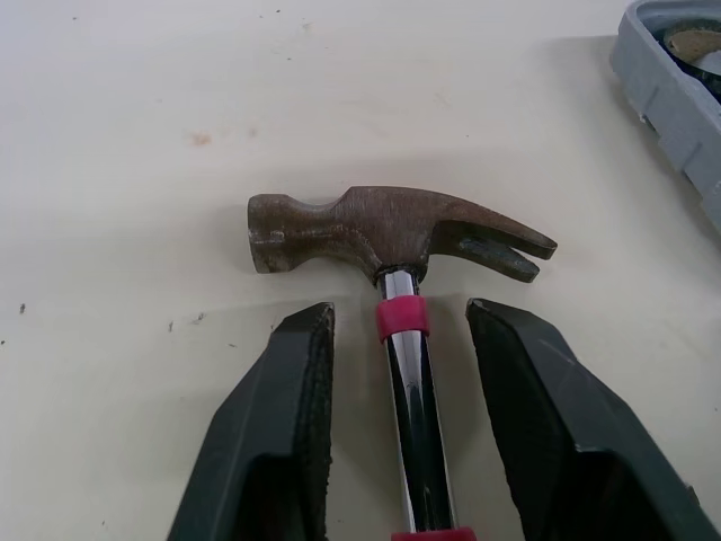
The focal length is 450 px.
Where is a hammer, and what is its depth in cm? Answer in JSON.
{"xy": [384, 230], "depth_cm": 10.2}
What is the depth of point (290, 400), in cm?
6.6
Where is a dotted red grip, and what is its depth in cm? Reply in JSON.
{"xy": [399, 315], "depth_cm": 9.3}
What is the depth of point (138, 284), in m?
0.112
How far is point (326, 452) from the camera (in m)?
0.085
